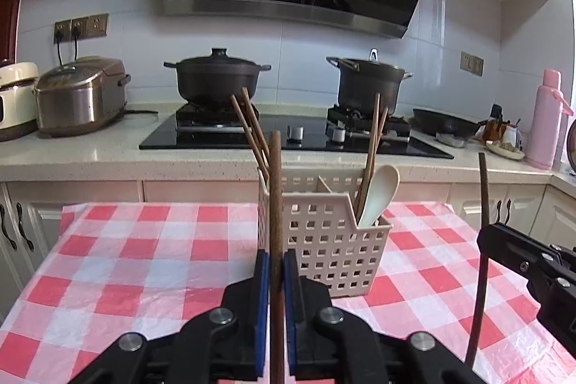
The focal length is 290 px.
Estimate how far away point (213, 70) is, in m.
0.671
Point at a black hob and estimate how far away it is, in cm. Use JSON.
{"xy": [194, 128], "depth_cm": 70.8}
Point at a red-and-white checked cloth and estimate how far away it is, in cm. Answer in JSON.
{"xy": [139, 268], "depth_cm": 37.0}
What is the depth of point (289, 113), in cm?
107.0
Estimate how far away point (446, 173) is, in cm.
63.2
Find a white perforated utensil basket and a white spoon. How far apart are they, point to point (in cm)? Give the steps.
White perforated utensil basket: at (339, 255), depth ≈ 31.8 cm
White spoon: at (385, 184), depth ≈ 33.9 cm
Difference in the image plane ≈ 10.0 cm
Depth difference = 33.9 - 31.8 = 2.1 cm
Total distance = √(difference in the image plane² + depth difference²) = √(10.0² + 2.1²) = 10.2 cm
